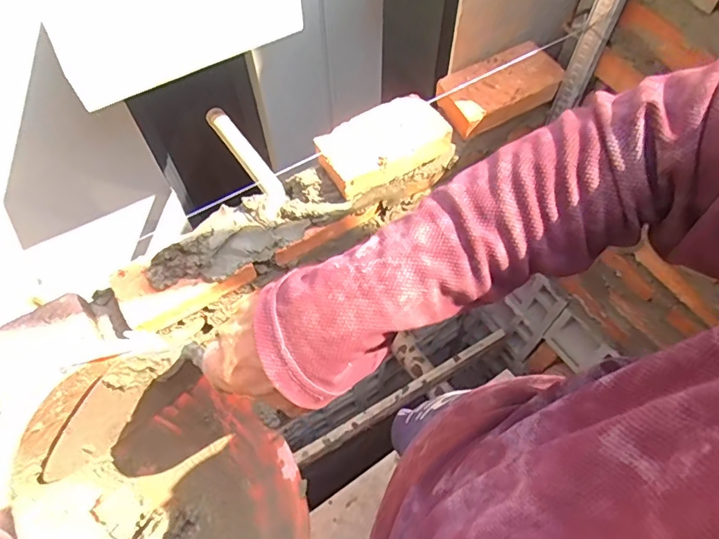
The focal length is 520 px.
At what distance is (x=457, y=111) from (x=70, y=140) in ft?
5.161

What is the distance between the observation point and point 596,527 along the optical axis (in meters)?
0.206

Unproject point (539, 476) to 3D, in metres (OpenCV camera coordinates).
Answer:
(0.083, 0.096, 0.240)

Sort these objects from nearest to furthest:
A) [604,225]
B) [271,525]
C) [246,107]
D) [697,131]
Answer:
[697,131] < [604,225] < [271,525] < [246,107]

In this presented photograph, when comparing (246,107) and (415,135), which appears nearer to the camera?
(415,135)

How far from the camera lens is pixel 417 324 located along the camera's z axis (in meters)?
0.306

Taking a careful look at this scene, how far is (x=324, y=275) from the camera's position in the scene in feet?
1.010

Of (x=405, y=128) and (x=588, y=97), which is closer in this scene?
(x=405, y=128)

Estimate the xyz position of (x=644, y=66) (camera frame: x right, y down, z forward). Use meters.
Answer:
(0.401, -0.286, 0.730)

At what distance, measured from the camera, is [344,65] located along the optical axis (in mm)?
2006

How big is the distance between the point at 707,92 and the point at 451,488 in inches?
10.37

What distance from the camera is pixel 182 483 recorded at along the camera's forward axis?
1.611 feet

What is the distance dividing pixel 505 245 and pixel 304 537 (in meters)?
0.300

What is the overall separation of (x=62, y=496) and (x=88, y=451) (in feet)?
0.188

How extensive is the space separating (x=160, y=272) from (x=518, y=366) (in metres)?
1.146

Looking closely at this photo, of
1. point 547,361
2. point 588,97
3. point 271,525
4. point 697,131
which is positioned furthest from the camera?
point 547,361

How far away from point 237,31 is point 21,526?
162.2 centimetres

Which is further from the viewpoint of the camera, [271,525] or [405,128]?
[405,128]

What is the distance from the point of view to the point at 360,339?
29.5 centimetres

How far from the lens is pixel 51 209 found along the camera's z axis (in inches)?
73.23

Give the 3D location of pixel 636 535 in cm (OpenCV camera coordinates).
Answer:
(10.2, 9.8, 19.0)

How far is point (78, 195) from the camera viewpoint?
1.923m

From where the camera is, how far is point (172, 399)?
18.38 inches
